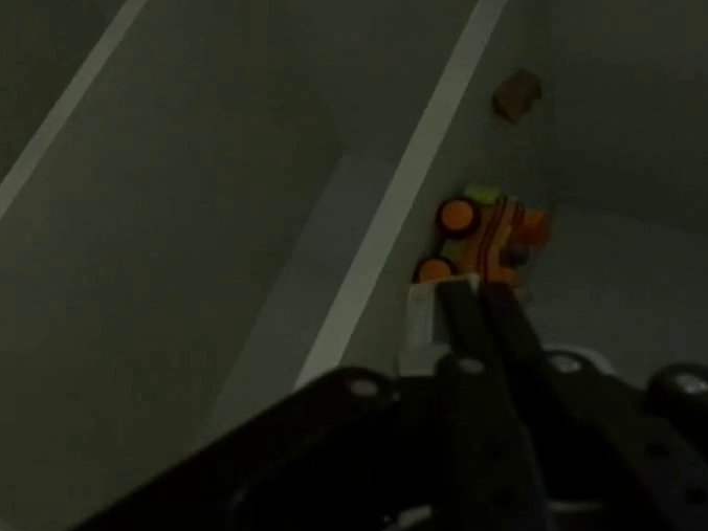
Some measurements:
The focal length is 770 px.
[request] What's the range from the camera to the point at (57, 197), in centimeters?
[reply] About 59.0 cm.
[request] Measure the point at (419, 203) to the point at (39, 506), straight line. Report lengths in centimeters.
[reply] About 44.2 cm.
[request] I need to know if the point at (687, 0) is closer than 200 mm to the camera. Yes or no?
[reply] No.
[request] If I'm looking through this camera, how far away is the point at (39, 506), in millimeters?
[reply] About 670 mm.
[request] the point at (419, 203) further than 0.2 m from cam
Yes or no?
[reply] Yes.
